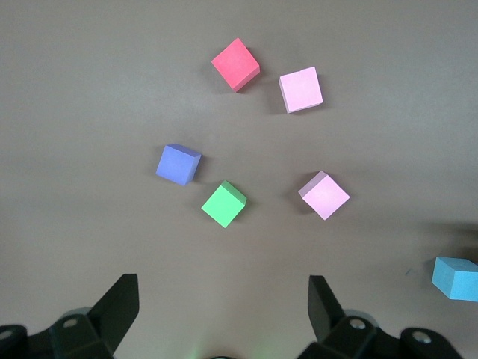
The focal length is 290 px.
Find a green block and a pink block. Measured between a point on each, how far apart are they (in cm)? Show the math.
Green block: pixel (226, 202), depth ≈ 54.4 cm
Pink block: pixel (236, 65), depth ≈ 50.0 cm
Difference in the image plane ≈ 24.0 cm
Depth difference = 54.4 - 50.0 = 4.4 cm
Straight-line distance = sqrt(difference in the image plane^2 + depth difference^2) = sqrt(24.0^2 + 4.4^2) = 24.4 cm
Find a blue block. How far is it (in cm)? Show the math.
Position in the image: (455, 274)
Edge pixels: (454, 298), (458, 259)
Size in the image = sqrt((458 - 454)^2 + (298 - 259)^2) = 39 px
Real size ≈ 7.8 cm
Depth = focal length * real size / size in the image = 290 * 7.8 / 39 = 58.0 cm
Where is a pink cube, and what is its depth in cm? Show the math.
Position in the image: (323, 194)
Edge pixels: (312, 206), (336, 182)
Size in the image = sqrt((336 - 312)^2 + (206 - 182)^2) = 34 px
Real size ≈ 6.1 cm
Depth = focal length * real size / size in the image = 290 * 6.1 / 34 = 52.0 cm
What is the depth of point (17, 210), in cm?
64.9
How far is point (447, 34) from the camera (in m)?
0.52
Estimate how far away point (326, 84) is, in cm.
54.9
